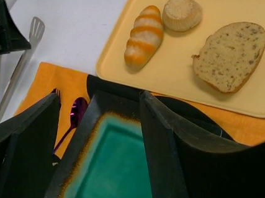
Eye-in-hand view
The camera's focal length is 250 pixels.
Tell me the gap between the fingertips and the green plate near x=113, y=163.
9.4in
